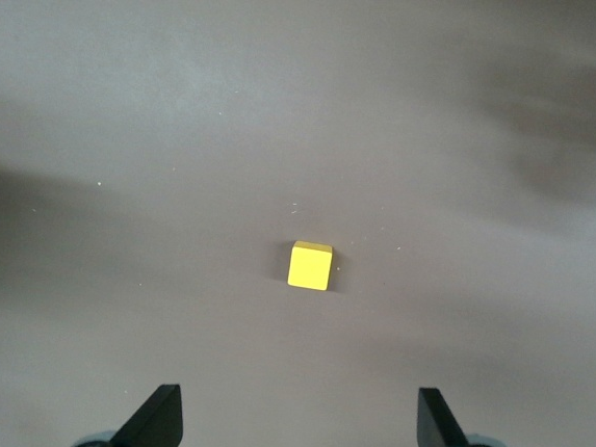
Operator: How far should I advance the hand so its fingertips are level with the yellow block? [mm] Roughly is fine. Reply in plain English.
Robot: Ignoring sideways offset, the yellow block is ahead of the fingertips along the approach axis by 335 millimetres.
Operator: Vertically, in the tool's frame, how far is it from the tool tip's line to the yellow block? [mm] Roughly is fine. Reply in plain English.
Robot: The TCP, moving up or down in the tool frame to center on the yellow block, needs to go 14 millimetres up.
